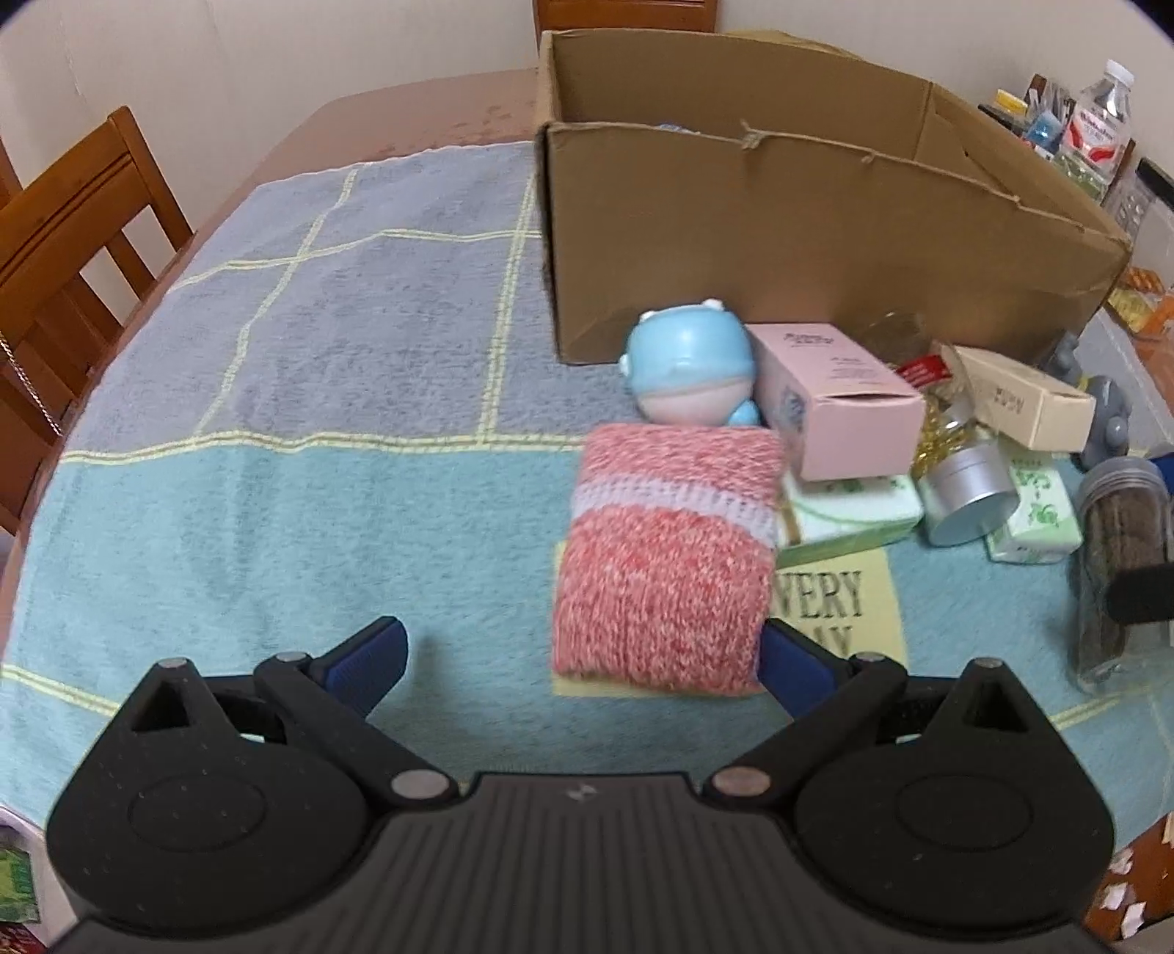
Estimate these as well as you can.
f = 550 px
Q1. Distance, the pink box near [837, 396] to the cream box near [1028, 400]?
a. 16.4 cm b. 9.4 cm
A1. b.

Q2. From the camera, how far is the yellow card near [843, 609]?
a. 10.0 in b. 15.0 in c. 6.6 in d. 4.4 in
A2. c.

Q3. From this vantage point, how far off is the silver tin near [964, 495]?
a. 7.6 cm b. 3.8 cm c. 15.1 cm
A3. c.

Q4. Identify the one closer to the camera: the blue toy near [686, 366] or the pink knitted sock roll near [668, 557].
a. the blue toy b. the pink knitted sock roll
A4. b.

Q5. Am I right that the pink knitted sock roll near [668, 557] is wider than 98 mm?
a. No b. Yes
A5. a.

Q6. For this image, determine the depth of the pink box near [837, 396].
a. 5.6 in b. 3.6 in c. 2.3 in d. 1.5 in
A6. a.

